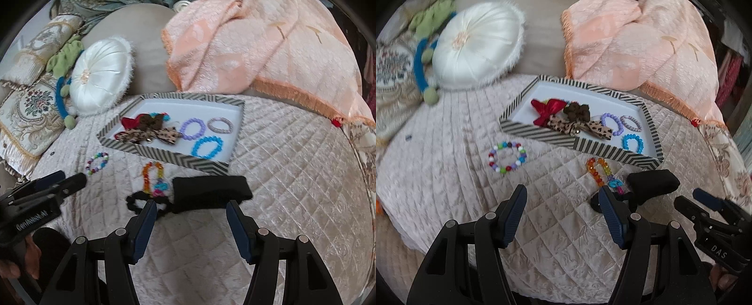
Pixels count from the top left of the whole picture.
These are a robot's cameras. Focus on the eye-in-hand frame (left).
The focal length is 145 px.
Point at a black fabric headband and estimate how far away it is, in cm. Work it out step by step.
Pixel: (211, 191)
Opposite edges: (174, 195), (249, 188)
Apparent size = √((249 − 174)² + (195 − 188)²) = 75 px
Actual size ≈ 10.3 cm
Distance from the camera = focal length × actual size ÷ apparent size = 145 × 10.3 ÷ 75 = 19.9 cm
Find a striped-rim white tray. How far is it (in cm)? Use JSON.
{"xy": [164, 156], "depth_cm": 25.5}
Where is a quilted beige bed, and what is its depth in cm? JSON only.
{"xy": [293, 178], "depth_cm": 21.5}
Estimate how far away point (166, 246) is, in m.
0.172
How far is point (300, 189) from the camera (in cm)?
19.7
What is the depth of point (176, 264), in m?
0.156
